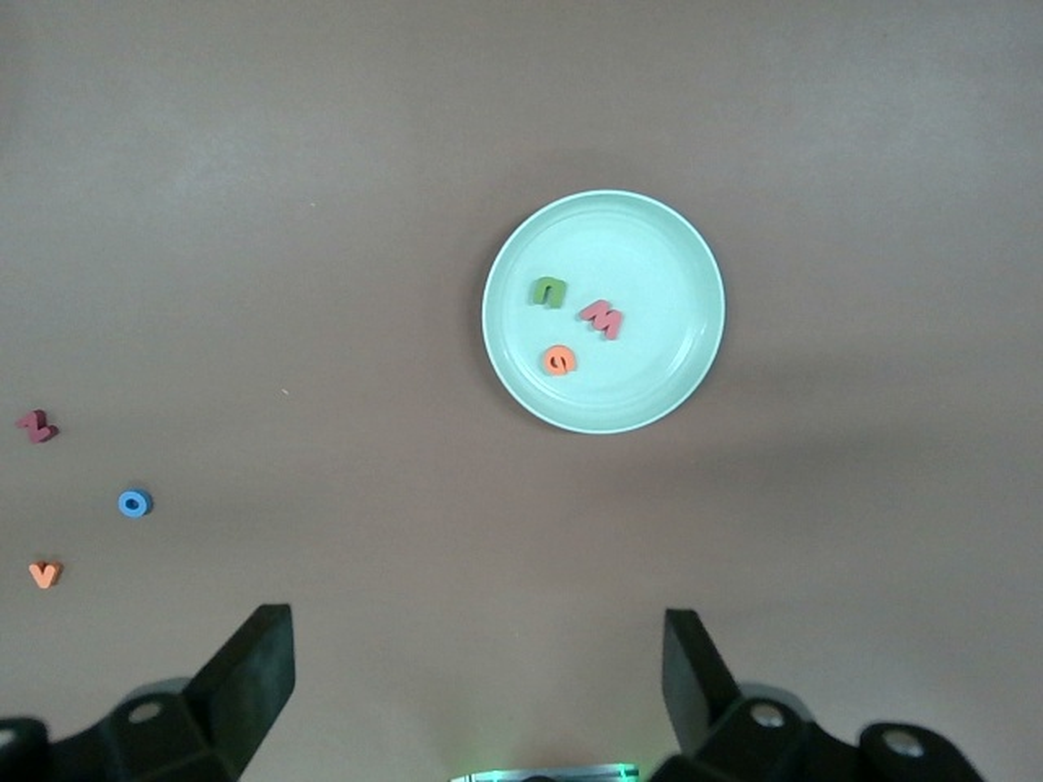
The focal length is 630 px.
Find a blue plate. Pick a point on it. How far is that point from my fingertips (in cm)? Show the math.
Where the fingertips would meet: at (483, 623), depth ≈ 16.4 cm
Blue plate: at (621, 248), depth ≈ 51.8 cm
Ahead = object depth − fingertip depth = 51.8 − 16.4 = 35.4 cm
Right of the fingertips ≈ 9.0 cm
Down from the fingertips ≈ -17.9 cm
Straight-line distance = √(ahead² + right² + down²) = √(35.4² + 9.0² + (-17.9)²) = 40.7 cm
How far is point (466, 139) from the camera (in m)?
0.502
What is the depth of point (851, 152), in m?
0.512
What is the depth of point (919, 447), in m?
0.574
